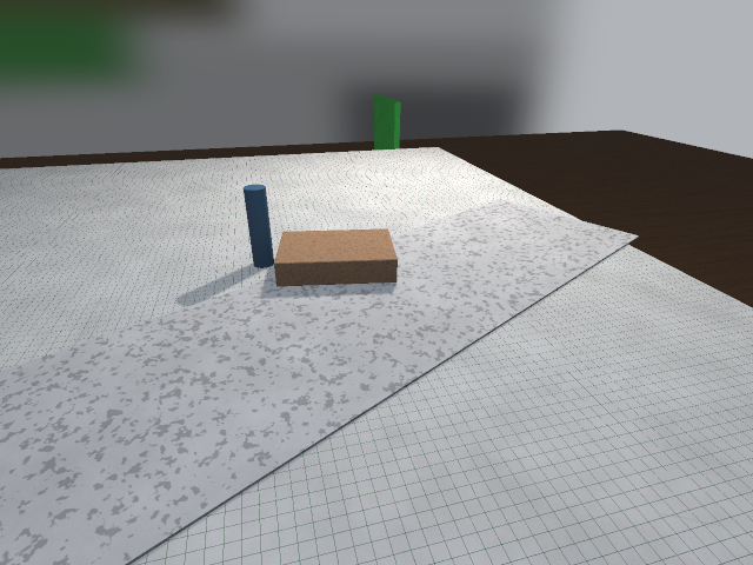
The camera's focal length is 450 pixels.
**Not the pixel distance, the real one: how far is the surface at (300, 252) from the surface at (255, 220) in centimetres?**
5.9 centimetres.

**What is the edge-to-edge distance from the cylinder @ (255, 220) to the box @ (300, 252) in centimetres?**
1.0 centimetres.

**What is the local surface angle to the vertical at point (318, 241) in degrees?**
90°.

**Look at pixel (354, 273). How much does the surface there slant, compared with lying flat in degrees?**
90°.

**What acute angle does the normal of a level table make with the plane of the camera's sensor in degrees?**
28°.

